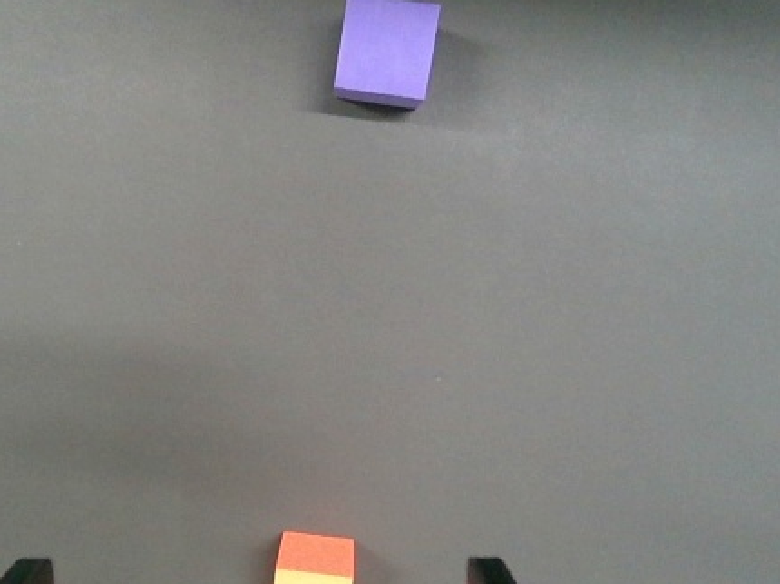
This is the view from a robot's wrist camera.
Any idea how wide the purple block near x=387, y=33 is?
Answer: Around 5.9 cm
